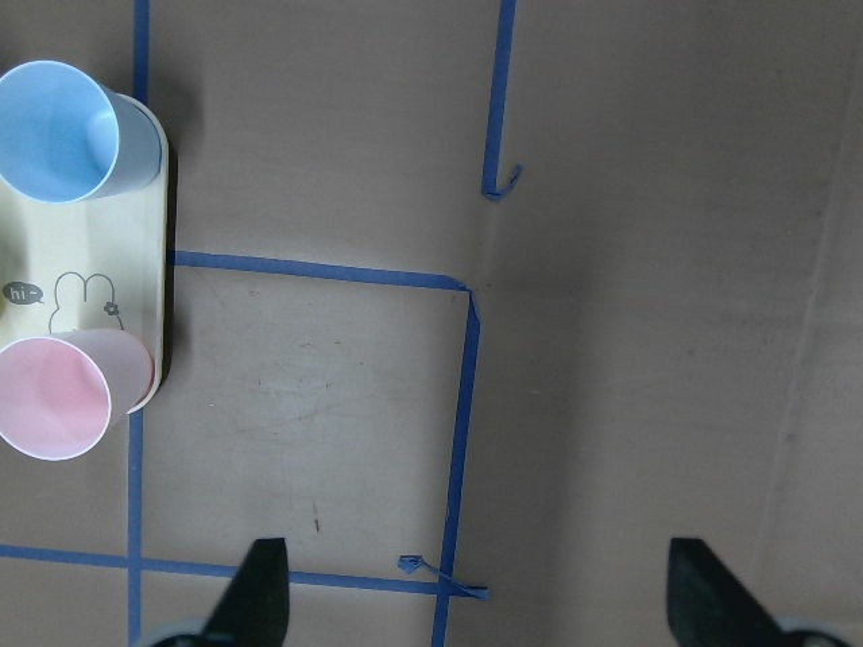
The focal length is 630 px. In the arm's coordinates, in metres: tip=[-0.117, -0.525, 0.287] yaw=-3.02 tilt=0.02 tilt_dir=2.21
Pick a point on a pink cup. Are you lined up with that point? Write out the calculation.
Pink cup: at (61, 396)
Spot straight below the gripper: (450, 351)
Offset right in the image ≈ -0.265 m
Offset up in the image ≈ -0.018 m
Image right, in the arm's axes = (cos(yaw), sin(yaw)) = (cos(-3.02), sin(-3.02)) = (-0.993, -0.121)
Image up, in the arm's axes = (-sin(yaw), cos(yaw)) = (0.121, -0.993)
Move = offset right * image right + offset up * image up = -0.265 * (-0.993, -0.121) + (-0.018) * (0.121, -0.993) = (0.261, 0.050) m
New position = tip + move = (-0.117, -0.525) + (0.261, 0.050) = (0.144, -0.475) m
Length of the move = sqrt(0.261^2 + 0.050^2) = 0.266 m
Lined up (within 0.02 m)? 0.266 >= 0.02, so no
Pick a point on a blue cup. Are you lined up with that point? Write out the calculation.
Blue cup: at (61, 128)
Spot straight below the gripper: (450, 351)
Offset right in the image ≈ -0.247 m
Offset up in the image ≈ 0.158 m
Image right, in the arm's axes = (cos(yaw), sin(yaw)) = (cos(-3.02), sin(-3.02)) = (-0.993, -0.121)
Image up, in the arm's axes = (-sin(yaw), cos(yaw)) = (0.121, -0.993)
Move = offset right * image right + offset up * image up = -0.247 * (-0.993, -0.121) + 0.158 * (0.121, -0.993) = (0.264, -0.127) m
New position = tip + move = (-0.117, -0.525) + (0.264, -0.127) = (0.147, -0.652) m
Length of the move = sqrt(0.264^2 + (-0.127)^2) = 0.293 m
Lined up (within 0.02 m)? 0.293 >= 0.02, so no
